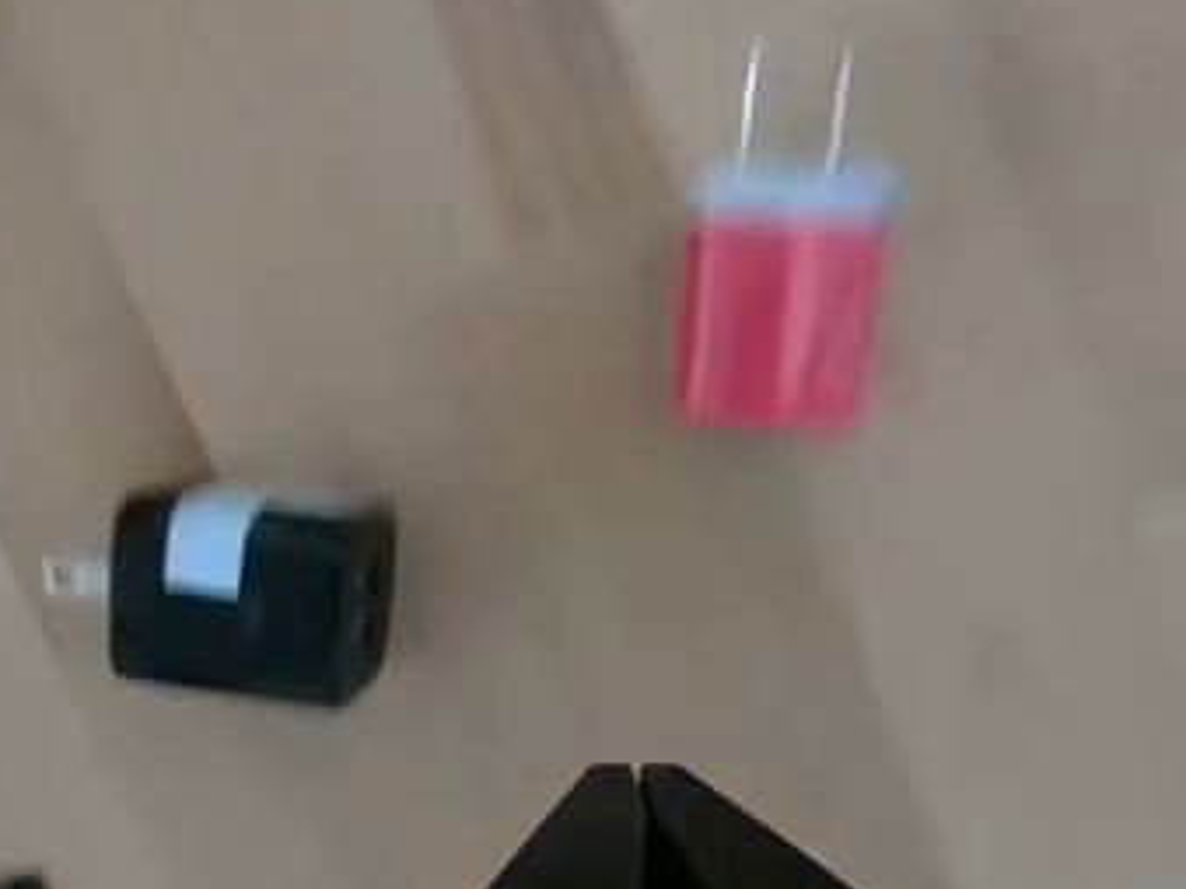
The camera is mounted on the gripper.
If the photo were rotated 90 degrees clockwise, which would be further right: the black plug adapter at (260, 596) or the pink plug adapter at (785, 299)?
The pink plug adapter.
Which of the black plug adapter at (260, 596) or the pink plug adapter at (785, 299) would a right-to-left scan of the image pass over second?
The black plug adapter.
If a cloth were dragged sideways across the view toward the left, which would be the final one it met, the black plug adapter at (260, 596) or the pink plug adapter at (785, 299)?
The black plug adapter.
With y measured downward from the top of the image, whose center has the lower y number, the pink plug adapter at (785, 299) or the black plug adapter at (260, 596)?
The pink plug adapter.
